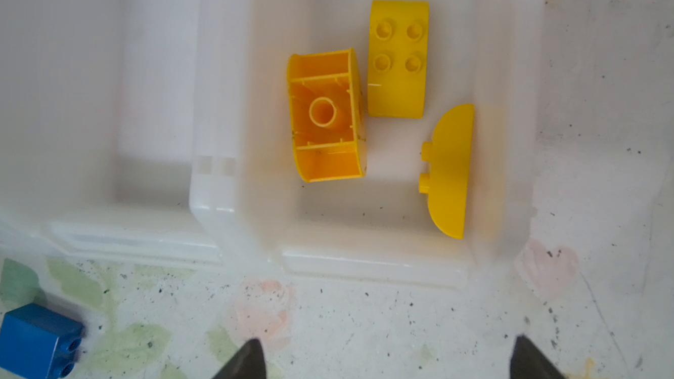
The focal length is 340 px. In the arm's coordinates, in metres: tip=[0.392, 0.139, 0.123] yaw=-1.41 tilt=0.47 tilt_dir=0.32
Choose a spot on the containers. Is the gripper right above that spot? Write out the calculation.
Containers: pixel (373, 262)
Going straight down, the gripper lands at: (402, 266)
Offset right in the image ≈ -0.014 m
Offset up in the image ≈ 0.001 m
Image right, in the arm's axes = (cos(yaw), sin(yaw)) = (cos(-1.41), sin(-1.41)) = (0.160, -0.987)
Image up, in the arm's axes = (-sin(yaw), cos(yaw)) = (0.987, 0.160)
Move = offset right × image right + offset up × image up = -0.014 × (0.160, -0.987) + 0.001 × (0.987, 0.160) = (-0.001, 0.014) m
Goal = tip + move = (0.392, 0.139) + (-0.001, 0.014) = (0.391, 0.153) m
Distance to move = √((-0.001)² + 0.014²) = 0.014 m
Lined up (within 0.02 m)? 0.014 < 0.02, so yes
